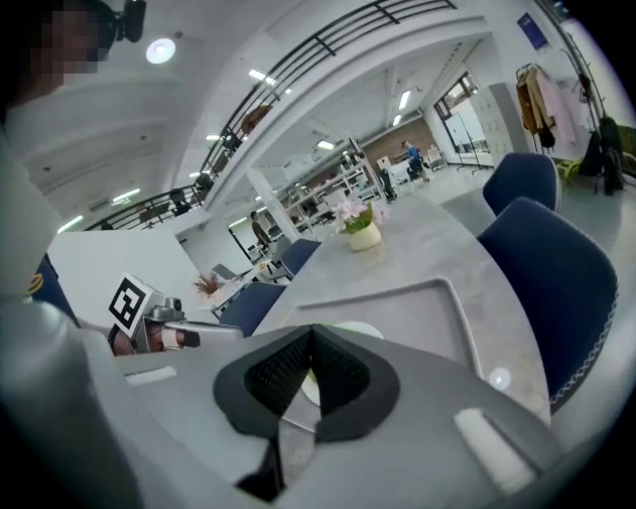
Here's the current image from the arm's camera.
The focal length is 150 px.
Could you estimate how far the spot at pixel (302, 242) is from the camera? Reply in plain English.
1.09 m from the camera.

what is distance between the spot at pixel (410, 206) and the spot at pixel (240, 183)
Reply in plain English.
The distance is about 4.28 m.

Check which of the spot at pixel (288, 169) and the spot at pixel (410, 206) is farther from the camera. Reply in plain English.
The spot at pixel (288, 169) is deeper.

